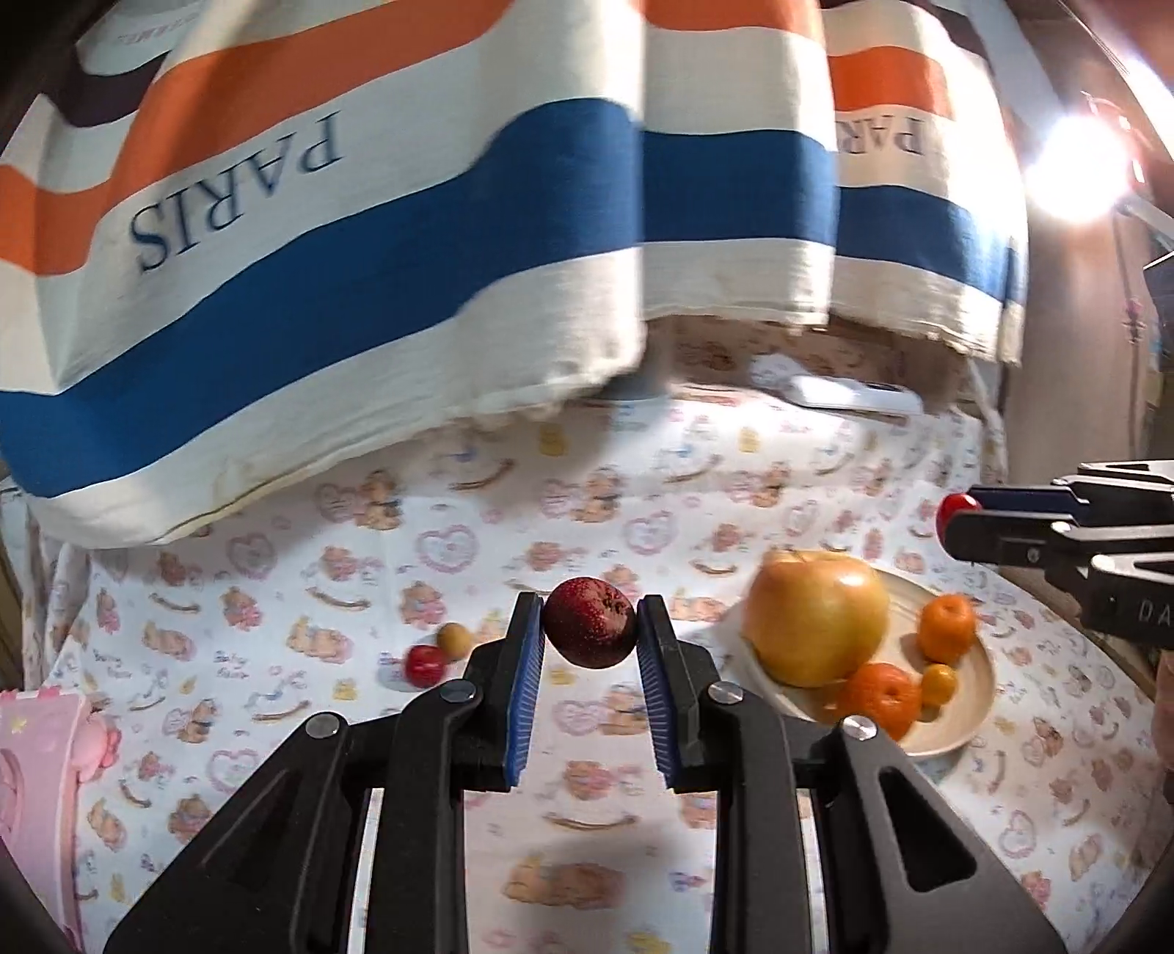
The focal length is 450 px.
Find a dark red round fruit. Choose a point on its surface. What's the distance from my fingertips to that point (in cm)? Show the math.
Where the fingertips would meet: pixel (584, 607), depth ~ 13.1 cm
Dark red round fruit: pixel (588, 621), depth ~ 11.1 cm
Forward = object depth - fingertip depth = 11.1 - 13.1 = -2.0 cm
Right of the fingertips ~ 0.1 cm
Down from the fingertips ~ -0.1 cm
Total distance = sqrt(forward**2 + right**2 + down**2) = sqrt((-2.0)**2 + 0.1**2 + (-0.1)**2) = 2.0 cm
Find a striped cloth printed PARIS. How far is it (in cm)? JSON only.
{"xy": [295, 236], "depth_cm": 14.7}
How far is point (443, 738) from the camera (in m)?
0.07
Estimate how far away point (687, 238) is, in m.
0.21
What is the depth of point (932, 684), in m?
0.19
